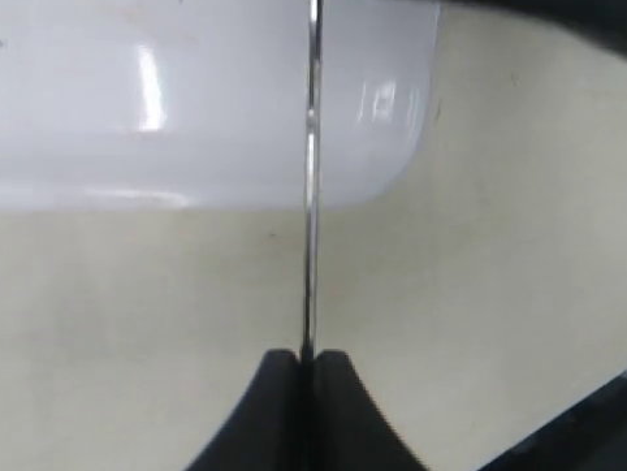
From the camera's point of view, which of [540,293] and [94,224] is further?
[540,293]

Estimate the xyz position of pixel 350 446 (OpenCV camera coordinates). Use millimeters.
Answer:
(5, 27, 84)

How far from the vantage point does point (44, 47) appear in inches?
5.81

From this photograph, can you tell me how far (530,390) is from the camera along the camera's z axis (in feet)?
0.983

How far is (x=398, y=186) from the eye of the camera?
0.734ft

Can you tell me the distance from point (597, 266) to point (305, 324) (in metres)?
0.172

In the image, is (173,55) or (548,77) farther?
(548,77)

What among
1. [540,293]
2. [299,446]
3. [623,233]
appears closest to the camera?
[299,446]

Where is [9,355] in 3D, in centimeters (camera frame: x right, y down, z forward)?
(-7.5, 3.0, 15.8)

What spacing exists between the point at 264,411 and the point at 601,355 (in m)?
0.288

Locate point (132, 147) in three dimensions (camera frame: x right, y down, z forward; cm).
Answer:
(-4.7, -2.3, 16.4)

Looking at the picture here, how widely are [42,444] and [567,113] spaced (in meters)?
0.231

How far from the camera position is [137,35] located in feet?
0.524

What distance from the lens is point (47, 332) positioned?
0.533 ft

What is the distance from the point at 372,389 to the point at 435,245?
5.8 cm

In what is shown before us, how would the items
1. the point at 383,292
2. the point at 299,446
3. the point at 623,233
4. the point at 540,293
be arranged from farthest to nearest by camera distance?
the point at 623,233, the point at 540,293, the point at 383,292, the point at 299,446

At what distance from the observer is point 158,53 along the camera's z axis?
0.537 feet

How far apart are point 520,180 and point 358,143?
9.0 cm

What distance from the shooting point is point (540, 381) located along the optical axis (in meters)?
0.303

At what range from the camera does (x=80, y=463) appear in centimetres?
17.5

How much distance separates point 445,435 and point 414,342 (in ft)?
0.165

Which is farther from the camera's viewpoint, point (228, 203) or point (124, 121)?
point (228, 203)

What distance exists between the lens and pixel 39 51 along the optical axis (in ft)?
0.482
